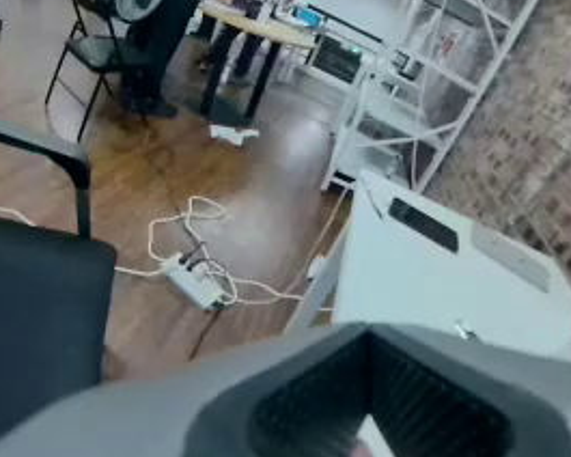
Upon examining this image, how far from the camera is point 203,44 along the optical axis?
11.238ft

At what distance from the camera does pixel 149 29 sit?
1682 mm

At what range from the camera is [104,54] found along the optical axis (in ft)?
4.717

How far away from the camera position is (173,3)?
5.100ft
